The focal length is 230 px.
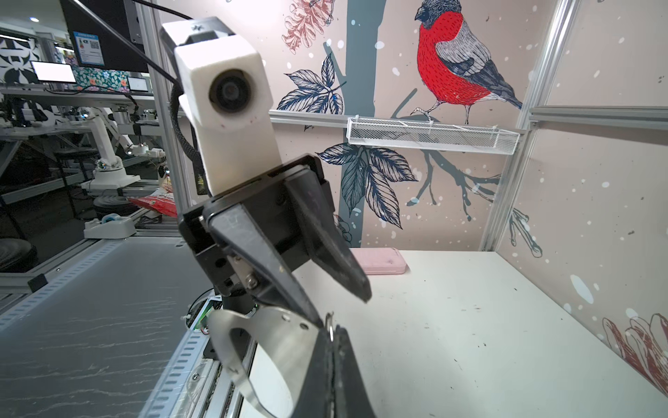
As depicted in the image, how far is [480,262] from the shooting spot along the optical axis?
723 millimetres

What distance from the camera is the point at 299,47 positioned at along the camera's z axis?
62.2 centimetres

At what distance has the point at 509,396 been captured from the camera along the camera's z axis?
0.383 m

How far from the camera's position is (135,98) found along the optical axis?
70.6cm

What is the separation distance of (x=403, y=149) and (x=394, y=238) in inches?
11.37

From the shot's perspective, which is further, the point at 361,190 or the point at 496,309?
the point at 361,190

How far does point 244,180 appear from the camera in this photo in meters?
0.166

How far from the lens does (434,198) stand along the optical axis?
0.784 m

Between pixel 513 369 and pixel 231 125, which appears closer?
pixel 231 125

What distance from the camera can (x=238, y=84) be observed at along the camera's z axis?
0.108 m

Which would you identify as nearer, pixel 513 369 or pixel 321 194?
pixel 321 194

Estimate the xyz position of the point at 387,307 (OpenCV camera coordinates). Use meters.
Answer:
(0.125, 0.218, 0.539)

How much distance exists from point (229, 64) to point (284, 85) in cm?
61.4

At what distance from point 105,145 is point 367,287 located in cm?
134.9

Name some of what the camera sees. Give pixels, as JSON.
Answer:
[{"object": "keyring", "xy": [330, 323]}]

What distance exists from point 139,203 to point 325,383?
1.058m

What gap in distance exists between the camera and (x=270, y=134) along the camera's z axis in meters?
0.155

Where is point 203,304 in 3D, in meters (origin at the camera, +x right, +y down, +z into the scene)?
(-0.282, 0.202, 0.510)
